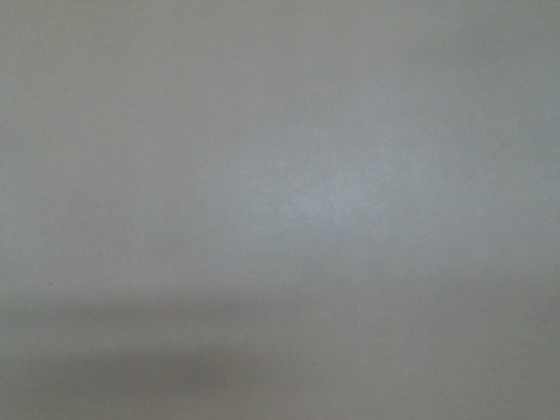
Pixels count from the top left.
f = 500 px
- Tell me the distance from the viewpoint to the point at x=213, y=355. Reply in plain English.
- The depth is 632 mm.
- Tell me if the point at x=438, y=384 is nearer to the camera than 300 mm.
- no
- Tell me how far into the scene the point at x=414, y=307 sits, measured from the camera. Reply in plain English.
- 646 mm, roughly.
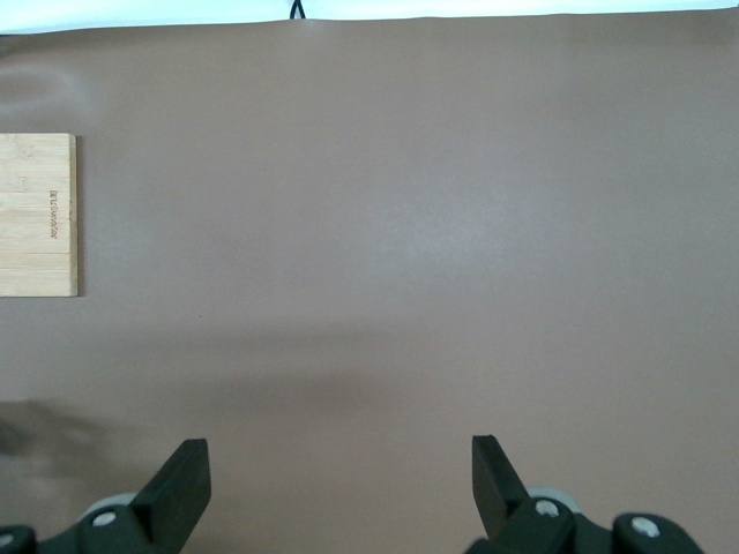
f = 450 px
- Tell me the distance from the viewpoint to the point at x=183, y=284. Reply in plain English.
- The depth is 655 mm.
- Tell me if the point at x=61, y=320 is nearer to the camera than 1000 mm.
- yes
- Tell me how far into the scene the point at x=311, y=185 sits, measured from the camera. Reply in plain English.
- 646 mm, roughly.
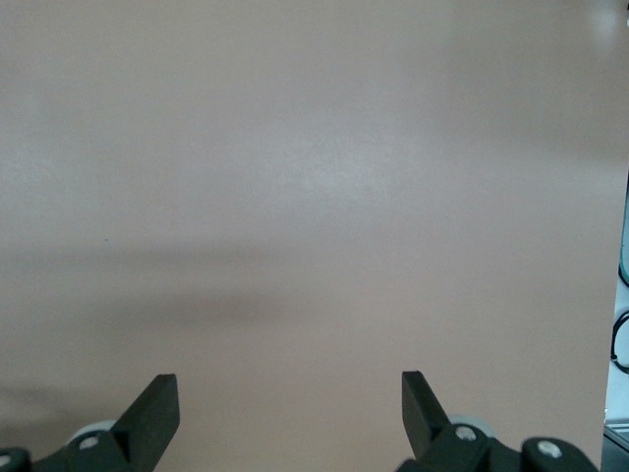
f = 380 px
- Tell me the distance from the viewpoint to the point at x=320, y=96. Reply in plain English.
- The depth is 590 mm.
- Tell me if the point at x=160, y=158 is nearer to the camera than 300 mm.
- no
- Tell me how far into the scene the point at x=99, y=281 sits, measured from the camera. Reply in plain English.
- 585 mm, roughly.
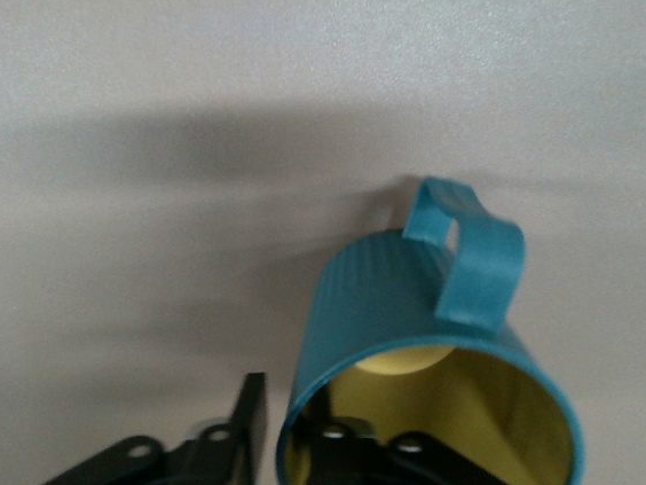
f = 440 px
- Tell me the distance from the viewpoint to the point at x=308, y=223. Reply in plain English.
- The depth is 192 mm.
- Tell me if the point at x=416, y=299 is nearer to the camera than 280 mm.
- yes
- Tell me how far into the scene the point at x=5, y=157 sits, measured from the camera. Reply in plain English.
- 190 mm, roughly.
